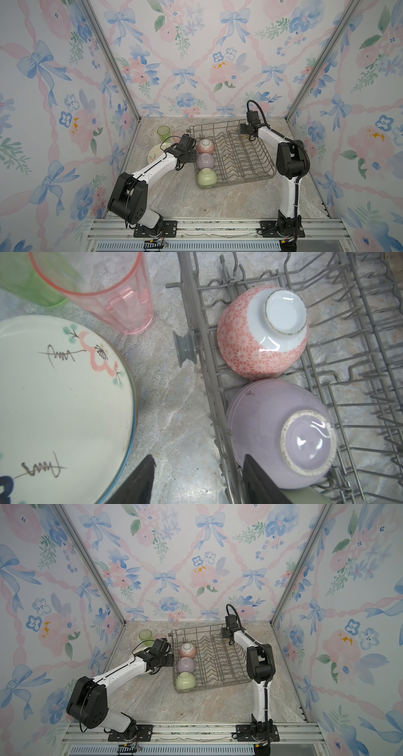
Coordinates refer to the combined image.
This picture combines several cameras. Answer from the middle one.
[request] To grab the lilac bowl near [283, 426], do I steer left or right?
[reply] right
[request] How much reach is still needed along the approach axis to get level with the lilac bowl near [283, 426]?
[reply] around 3.0 cm
